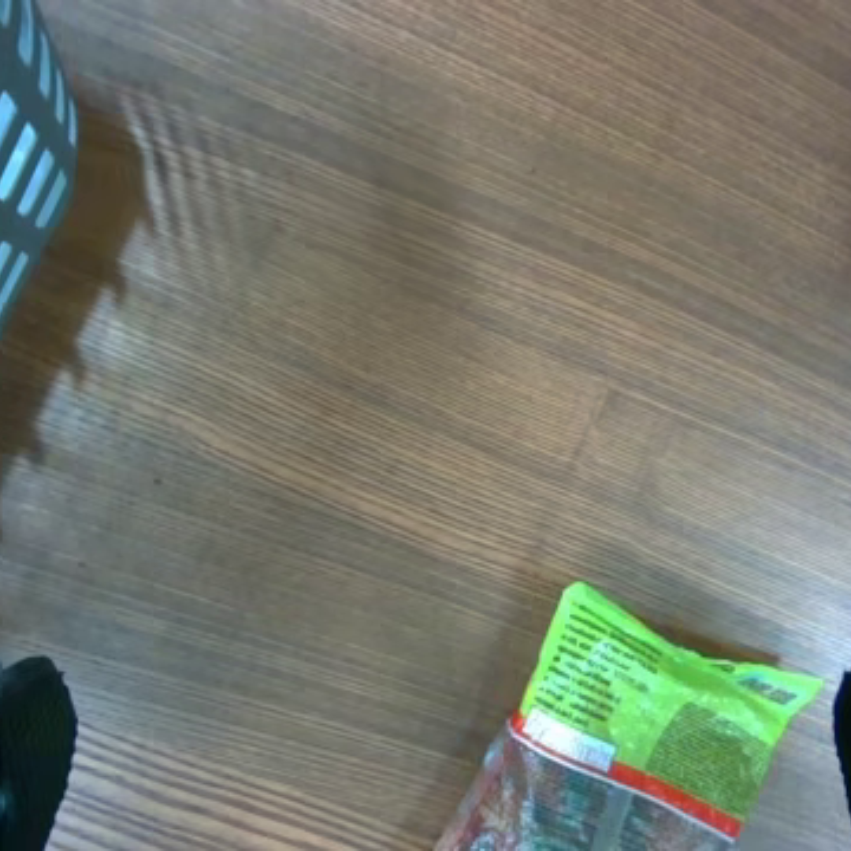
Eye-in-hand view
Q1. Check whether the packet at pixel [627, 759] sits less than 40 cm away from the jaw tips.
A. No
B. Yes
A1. B

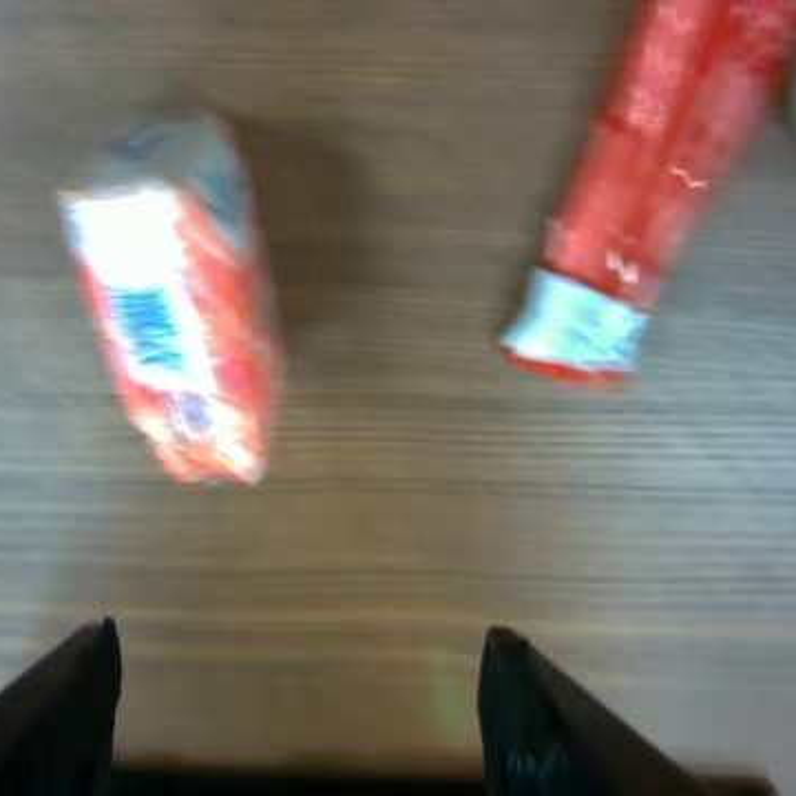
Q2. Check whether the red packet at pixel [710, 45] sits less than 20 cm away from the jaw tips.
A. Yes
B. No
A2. A

